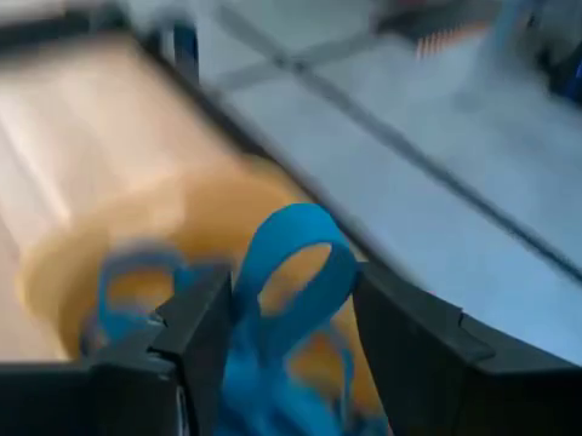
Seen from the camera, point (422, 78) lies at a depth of 234.9 centimetres.
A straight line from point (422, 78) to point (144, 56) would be 221.6 centimetres long.
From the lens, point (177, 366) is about 5.7 centimetres away.
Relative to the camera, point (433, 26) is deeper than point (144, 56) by 242.8 centimetres.
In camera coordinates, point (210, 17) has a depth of 249.7 centimetres.
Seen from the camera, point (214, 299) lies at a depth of 8.0 centimetres.
